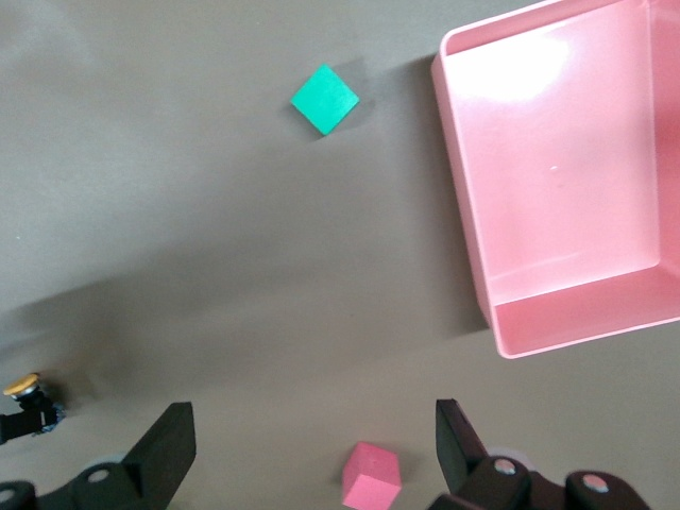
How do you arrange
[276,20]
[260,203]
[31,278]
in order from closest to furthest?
1. [276,20]
2. [260,203]
3. [31,278]

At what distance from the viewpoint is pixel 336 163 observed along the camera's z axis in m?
0.46

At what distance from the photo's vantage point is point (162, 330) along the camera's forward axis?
1.760 feet

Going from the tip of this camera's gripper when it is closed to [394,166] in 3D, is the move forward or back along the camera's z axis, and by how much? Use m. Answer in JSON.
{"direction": "forward", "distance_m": 0.299}

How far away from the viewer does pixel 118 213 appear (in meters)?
0.49

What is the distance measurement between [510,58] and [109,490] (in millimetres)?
478

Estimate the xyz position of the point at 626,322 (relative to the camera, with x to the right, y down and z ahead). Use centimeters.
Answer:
(29.5, 6.8, 42.4)

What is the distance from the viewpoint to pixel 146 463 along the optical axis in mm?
114

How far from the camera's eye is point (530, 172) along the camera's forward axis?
18.20 inches

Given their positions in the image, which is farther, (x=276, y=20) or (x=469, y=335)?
(x=469, y=335)

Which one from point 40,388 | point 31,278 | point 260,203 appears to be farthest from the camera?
point 40,388

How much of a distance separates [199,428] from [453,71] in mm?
569

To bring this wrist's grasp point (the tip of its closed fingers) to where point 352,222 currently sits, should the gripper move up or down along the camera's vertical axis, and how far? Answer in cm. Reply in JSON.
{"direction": "up", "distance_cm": 10.0}

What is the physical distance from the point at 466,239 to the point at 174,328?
1.261ft

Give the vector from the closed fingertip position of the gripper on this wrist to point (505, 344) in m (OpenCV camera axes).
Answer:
(0.186, 0.035, 0.278)

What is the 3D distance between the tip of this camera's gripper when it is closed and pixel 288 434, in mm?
471

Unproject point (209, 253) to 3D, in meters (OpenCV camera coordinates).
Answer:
(-0.162, -0.004, 0.501)

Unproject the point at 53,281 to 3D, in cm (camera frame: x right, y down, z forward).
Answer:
(-36.6, 3.1, 51.6)

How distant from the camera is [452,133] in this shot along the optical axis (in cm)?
38.3

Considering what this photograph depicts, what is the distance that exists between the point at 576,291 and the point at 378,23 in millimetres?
381

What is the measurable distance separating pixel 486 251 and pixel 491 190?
73 mm

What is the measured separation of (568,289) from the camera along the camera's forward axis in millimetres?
503

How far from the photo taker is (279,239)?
49.4 centimetres

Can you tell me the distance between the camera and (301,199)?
478 millimetres

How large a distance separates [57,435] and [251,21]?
0.62 meters

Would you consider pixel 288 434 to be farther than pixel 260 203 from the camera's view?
Yes

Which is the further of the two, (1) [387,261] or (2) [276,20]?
(1) [387,261]
